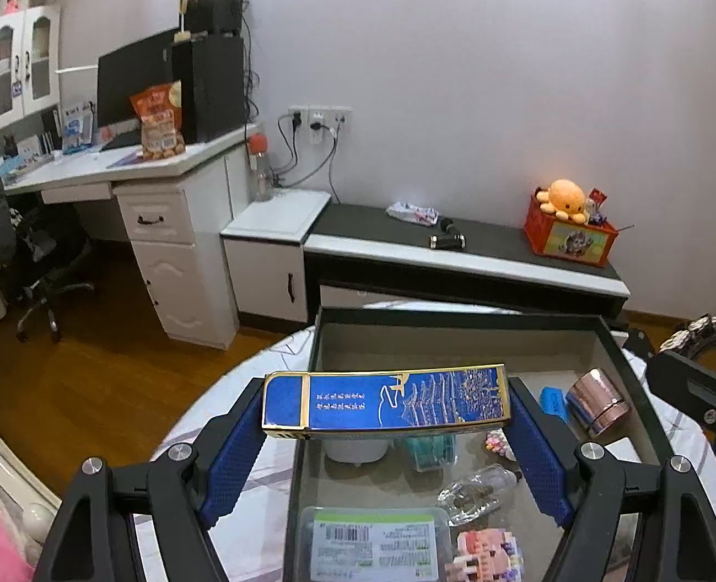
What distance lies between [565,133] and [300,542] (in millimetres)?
1393

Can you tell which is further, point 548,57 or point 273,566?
point 548,57

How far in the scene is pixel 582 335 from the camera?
0.938 ft

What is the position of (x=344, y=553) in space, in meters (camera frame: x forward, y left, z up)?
(0.148, 0.011, -0.146)

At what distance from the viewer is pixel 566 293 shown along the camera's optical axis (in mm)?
990

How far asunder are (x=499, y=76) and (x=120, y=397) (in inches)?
70.60

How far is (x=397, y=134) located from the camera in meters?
1.157

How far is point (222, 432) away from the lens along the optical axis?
8.1cm

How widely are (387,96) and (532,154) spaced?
58.6 cm

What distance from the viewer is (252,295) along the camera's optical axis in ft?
4.035

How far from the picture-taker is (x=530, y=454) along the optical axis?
0.079 m

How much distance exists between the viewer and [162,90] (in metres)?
0.726

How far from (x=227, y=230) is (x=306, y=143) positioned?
1.513 ft

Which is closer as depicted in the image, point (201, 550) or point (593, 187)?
point (201, 550)

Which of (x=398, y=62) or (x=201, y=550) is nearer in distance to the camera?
(x=201, y=550)

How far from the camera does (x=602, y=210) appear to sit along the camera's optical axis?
1.138 metres

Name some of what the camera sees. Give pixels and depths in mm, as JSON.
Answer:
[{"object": "blue box", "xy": [385, 402], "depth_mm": 98}, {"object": "tray", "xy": [569, 498], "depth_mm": 56}]

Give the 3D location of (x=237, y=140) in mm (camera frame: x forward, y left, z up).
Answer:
(1064, 434, 526)
